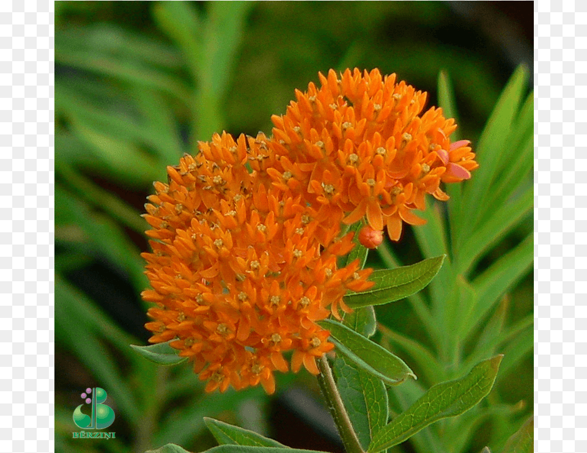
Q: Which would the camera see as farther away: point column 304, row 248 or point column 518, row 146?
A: point column 518, row 146
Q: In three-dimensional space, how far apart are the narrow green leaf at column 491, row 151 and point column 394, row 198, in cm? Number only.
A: 8.1
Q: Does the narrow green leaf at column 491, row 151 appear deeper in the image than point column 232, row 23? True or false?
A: False.
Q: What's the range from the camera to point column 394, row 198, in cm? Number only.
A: 26.6
